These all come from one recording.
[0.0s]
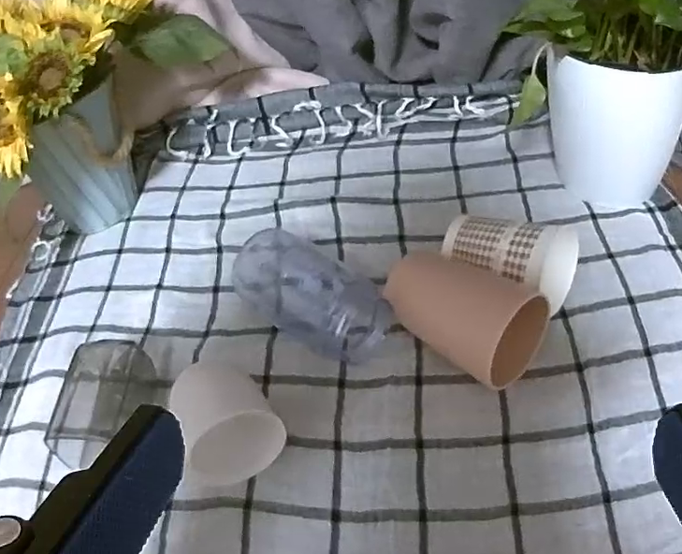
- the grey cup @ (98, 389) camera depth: 0.433 m
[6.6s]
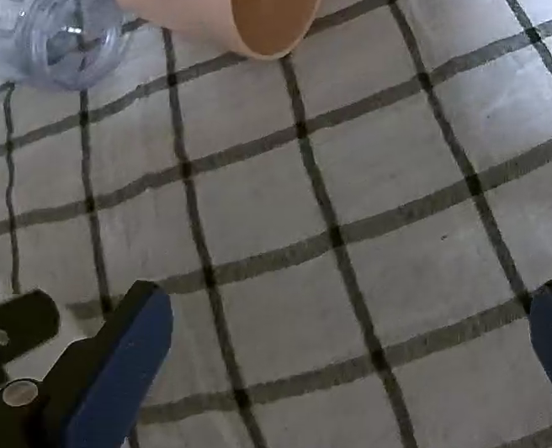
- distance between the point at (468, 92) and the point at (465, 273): 0.079 m
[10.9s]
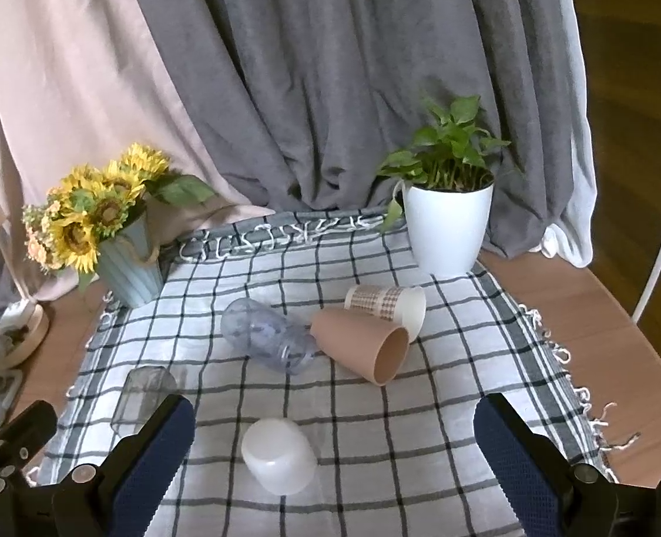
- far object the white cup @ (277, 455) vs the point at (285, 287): the point at (285, 287)
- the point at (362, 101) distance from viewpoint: 0.534 m
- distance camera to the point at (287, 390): 0.418 m
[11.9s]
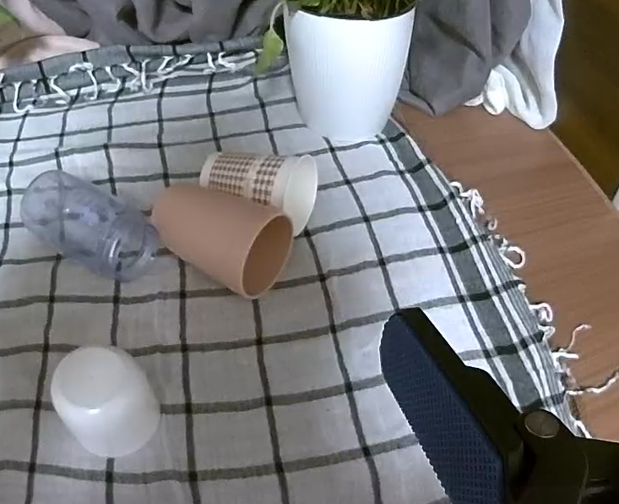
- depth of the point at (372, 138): 0.572 m
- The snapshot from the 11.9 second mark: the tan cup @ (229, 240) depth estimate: 0.387 m
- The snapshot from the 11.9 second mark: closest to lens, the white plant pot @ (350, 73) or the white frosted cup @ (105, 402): the white frosted cup
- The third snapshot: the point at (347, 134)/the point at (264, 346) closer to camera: the point at (264, 346)
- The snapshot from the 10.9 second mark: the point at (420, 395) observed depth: 0.388 m
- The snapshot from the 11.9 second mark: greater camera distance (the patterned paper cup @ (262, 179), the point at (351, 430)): the patterned paper cup @ (262, 179)
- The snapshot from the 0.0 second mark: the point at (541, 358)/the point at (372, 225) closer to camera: the point at (541, 358)
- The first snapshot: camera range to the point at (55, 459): 0.407 m
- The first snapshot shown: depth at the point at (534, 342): 0.401 m
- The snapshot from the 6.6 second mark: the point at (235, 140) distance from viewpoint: 0.236 m
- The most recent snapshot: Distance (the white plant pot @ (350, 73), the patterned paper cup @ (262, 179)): 0.151 m
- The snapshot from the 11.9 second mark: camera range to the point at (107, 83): 0.611 m
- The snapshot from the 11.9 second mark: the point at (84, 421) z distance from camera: 0.291 m
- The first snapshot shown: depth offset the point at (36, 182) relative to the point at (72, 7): 0.083 m
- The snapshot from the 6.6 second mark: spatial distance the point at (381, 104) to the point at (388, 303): 0.086 m
